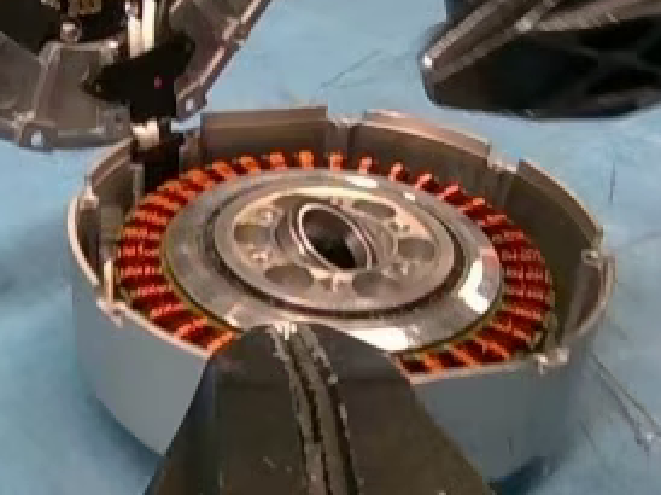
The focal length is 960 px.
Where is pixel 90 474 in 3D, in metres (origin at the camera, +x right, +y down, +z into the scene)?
(-0.042, 0.040, 0.162)

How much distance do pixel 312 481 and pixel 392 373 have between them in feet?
0.057

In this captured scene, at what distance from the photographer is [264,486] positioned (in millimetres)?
71

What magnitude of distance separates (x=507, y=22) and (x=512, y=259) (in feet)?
0.179

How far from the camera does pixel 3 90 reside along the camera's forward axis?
172 millimetres

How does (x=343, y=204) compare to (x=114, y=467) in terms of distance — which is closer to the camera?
(x=114, y=467)

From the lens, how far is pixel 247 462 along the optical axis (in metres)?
0.073

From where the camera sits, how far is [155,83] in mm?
189

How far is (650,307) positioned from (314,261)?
91 mm

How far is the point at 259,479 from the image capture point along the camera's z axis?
71mm

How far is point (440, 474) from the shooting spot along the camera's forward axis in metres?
0.075

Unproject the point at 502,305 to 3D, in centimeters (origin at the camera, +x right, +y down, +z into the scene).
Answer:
(3.0, 1.1, 17.5)

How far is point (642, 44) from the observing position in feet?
0.462

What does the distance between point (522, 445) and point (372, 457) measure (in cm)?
9.2

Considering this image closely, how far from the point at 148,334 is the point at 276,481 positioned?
78 millimetres

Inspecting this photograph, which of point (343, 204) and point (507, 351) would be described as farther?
point (343, 204)

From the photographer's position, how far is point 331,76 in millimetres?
325

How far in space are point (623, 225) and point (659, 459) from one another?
0.087m

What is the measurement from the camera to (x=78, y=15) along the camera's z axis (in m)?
0.183

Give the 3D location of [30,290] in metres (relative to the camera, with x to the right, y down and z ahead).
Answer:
(-0.066, 0.010, 0.202)
